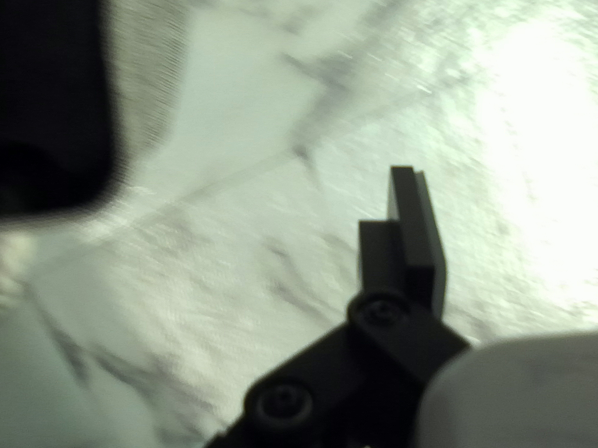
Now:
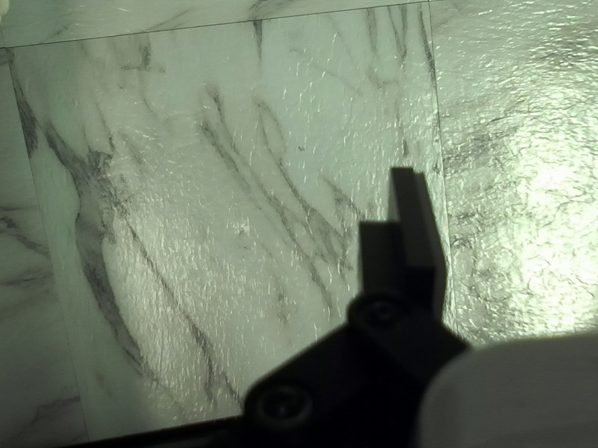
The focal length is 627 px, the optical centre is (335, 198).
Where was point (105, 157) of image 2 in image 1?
[170, 357]
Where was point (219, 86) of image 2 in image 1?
[277, 235]
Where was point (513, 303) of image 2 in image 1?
out of view
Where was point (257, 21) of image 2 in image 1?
[300, 148]
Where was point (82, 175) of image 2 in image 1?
[150, 386]
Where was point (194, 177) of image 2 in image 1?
[279, 344]
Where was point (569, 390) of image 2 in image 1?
on the gripper
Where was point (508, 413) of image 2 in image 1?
on the gripper
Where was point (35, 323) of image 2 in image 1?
out of view
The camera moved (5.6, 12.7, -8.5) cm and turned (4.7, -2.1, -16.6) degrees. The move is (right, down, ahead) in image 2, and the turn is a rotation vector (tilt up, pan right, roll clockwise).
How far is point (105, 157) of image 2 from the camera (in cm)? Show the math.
Same point in image 1: (170, 357)
Lens distortion: small
Without the rotation = (170, 357) rotated by (-4.7, 2.1, 16.6) degrees = (145, 359)
Disparity in y = 359 − 157 = 202 px
Pixels from centre = 359 − 198 = 161 px
Depth = (focal length × move down − pixels from centre × move ahead) / disparity = (627 × 12.7 − 161 × (-8.5)) / 202 = (7962.9 − (-1368.5)) / 202 = 9331.4 / 202 = 46.2 cm
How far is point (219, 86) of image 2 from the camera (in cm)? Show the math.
Same point in image 1: (277, 235)
Lens distortion: small
Without the rotation = (277, 235) rotated by (-4.7, 2.1, 16.6) degrees = (284, 271)
Disparity in y = 271 − 86 = 185 px
Pixels from centre = 271 − 198 = 73 px
Depth = (focal length × move down − pixels from centre × move ahead) / disparity = (627 × 12.7 − 73 × (-8.5)) / 185 = (7962.9 − (-620.5)) / 185 = 8583.4 / 185 = 46.4 cm
